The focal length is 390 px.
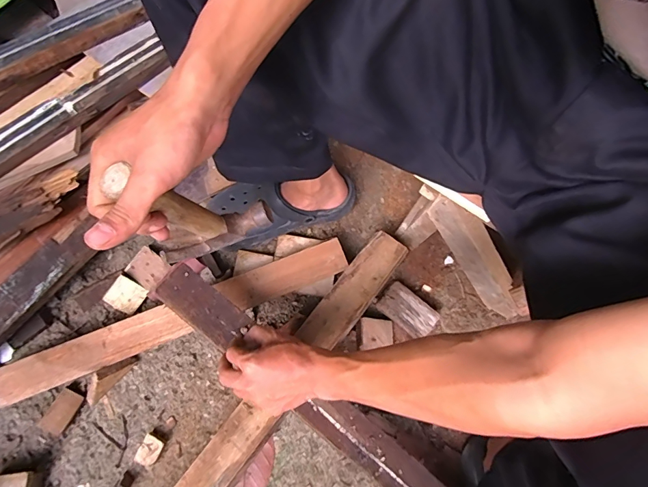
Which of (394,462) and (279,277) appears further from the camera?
(279,277)

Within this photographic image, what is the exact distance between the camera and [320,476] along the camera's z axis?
61.3 centimetres

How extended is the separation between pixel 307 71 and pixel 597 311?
0.311m

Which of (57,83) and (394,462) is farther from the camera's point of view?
(57,83)

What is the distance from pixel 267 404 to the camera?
0.451 m

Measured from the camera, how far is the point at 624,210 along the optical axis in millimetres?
317

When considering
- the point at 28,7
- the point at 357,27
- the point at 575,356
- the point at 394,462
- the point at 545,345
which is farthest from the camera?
the point at 28,7

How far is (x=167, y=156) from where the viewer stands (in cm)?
24.9

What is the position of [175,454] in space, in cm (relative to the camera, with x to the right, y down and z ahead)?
(-22.8, 32.2, 59.7)

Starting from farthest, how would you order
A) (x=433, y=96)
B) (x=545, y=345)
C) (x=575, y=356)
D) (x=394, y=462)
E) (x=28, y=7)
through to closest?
(x=28, y=7) → (x=394, y=462) → (x=433, y=96) → (x=545, y=345) → (x=575, y=356)

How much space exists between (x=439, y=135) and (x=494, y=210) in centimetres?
10.4

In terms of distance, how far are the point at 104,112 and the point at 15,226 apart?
248 mm

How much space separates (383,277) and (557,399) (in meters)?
0.391

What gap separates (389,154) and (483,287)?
330 millimetres

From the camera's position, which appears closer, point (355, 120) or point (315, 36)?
point (315, 36)

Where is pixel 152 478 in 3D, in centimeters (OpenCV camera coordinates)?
(-25.9, 35.2, 58.5)

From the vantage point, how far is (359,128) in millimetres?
437

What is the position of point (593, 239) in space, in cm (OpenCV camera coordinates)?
(21.8, -0.4, 32.6)

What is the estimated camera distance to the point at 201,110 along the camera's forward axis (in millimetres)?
257

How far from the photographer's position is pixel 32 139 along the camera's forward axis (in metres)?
0.597

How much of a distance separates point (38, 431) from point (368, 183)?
695 millimetres

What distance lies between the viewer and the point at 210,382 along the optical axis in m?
0.632

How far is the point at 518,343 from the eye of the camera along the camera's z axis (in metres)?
0.286
